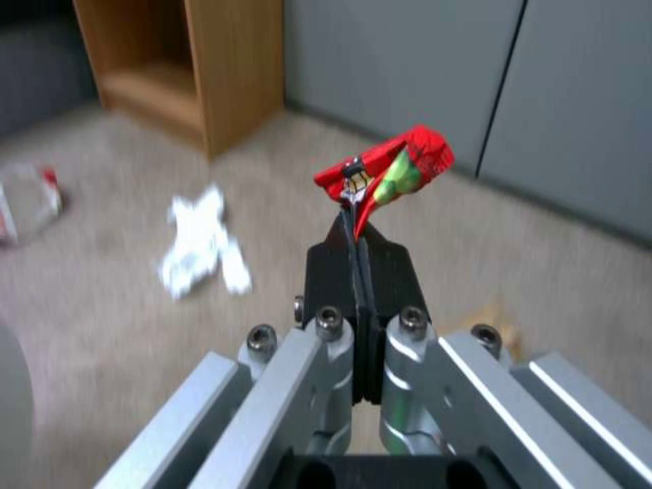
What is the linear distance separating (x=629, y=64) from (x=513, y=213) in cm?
26.2

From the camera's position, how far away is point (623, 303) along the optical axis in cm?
54.9

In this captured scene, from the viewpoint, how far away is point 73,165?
73.8cm

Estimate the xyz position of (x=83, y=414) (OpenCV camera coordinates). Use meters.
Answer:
(-0.295, 0.154, 0.399)

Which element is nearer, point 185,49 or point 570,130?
point 570,130

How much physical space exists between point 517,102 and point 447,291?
1.187ft

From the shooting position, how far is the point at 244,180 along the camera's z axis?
729mm

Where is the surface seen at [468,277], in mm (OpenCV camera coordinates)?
(247, 41, 571)

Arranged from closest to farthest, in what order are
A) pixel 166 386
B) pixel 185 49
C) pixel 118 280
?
pixel 166 386, pixel 118 280, pixel 185 49

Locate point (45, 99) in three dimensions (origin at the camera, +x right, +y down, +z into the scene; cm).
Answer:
(-72.4, -28.4, 84.5)

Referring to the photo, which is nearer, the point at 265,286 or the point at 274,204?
the point at 265,286

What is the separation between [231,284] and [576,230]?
0.685m

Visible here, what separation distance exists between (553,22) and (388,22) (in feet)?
1.056

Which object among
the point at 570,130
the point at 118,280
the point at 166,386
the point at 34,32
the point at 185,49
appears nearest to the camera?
the point at 166,386

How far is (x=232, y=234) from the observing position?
2.012 feet

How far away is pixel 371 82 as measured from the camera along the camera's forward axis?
822 mm

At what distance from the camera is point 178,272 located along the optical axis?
1.725 feet

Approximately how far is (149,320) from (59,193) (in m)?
0.375

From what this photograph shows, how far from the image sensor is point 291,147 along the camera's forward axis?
32.63 inches

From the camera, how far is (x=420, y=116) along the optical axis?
2.606ft

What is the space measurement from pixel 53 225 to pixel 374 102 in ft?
2.341

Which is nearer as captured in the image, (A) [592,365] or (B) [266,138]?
(A) [592,365]

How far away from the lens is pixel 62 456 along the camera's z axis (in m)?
0.370
